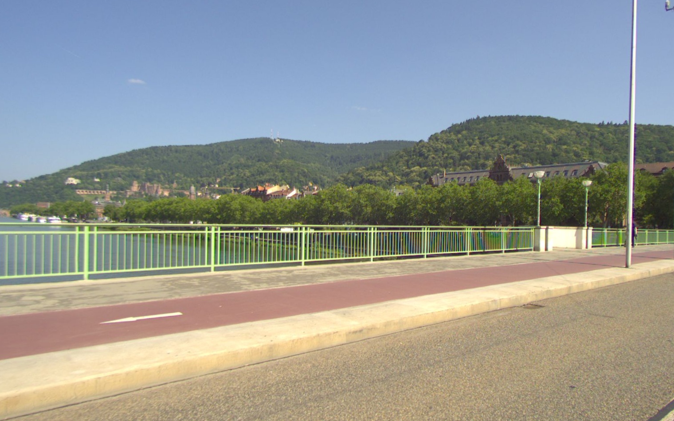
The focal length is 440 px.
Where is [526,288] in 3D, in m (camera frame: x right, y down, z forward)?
(3.83, 1.52, 8.75)

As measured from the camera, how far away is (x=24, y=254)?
7727 millimetres

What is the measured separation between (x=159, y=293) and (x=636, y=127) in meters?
14.6

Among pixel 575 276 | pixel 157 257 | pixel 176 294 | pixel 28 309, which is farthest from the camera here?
pixel 575 276

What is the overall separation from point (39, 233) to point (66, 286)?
1.06 metres

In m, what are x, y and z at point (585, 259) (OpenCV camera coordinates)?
(8.91, 1.69, 15.47)

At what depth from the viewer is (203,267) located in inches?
386

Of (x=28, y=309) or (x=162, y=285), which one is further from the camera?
(x=162, y=285)

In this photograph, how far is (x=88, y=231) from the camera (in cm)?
846

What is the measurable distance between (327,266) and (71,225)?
5.80 metres

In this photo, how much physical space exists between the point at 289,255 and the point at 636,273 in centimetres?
983

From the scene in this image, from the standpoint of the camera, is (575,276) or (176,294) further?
(575,276)

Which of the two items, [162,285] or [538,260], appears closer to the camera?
[162,285]

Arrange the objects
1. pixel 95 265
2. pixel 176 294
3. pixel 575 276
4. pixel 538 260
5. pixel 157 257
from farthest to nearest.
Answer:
1. pixel 538 260
2. pixel 575 276
3. pixel 157 257
4. pixel 95 265
5. pixel 176 294

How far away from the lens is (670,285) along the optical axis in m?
11.0

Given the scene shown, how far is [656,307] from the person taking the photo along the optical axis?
7.87m

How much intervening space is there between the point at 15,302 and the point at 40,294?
2.51 ft

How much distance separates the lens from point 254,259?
34.8ft

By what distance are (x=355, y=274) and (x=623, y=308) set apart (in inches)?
209

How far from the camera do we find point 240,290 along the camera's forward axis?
309 inches

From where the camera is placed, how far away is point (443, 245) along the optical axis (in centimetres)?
1522

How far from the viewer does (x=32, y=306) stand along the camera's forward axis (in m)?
6.21

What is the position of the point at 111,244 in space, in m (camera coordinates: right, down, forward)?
(-4.32, 0.63, 8.54)
